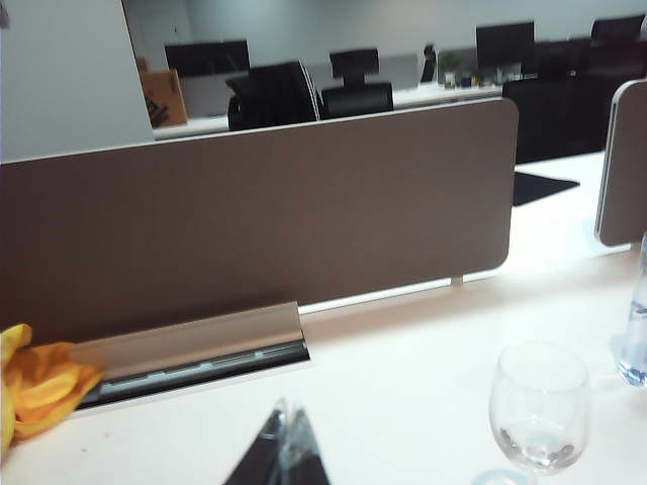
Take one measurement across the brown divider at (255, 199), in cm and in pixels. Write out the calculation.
Real size ≈ 29.6 cm
Edge pixels: (246, 132), (269, 303)
Size in the image = √((269 - 246)² + (303 - 132)²) = 173 px
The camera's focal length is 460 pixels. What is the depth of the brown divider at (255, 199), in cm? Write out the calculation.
Depth = focal length · real size / size in the image = 460 · 29.6 / 173 = 78.7 cm
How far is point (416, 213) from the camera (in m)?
0.796
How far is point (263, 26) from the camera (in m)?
3.602
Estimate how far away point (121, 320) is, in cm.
75.5
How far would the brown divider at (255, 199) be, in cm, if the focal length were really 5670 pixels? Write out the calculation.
Depth = focal length · real size / size in the image = 5670 · 29.6 / 173 = 970.1 cm
